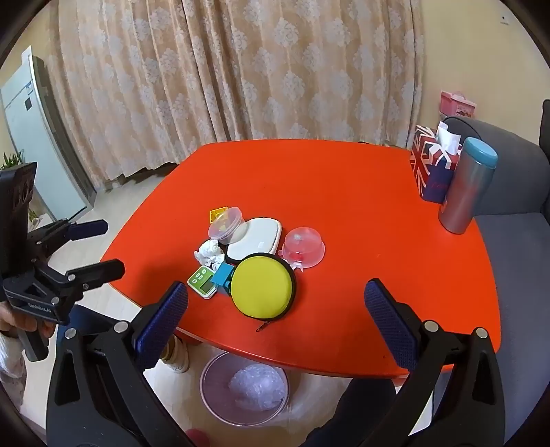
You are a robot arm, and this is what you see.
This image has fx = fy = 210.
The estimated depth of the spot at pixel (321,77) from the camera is 38 inches.
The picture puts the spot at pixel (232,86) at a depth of 40 inches.
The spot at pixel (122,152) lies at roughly 51 inches from the camera.
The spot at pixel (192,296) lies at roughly 11 inches from the camera.
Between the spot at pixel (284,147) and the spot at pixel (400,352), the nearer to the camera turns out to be the spot at pixel (400,352).
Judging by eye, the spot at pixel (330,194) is 15 inches from the camera.
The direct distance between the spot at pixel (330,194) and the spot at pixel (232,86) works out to 40 inches.
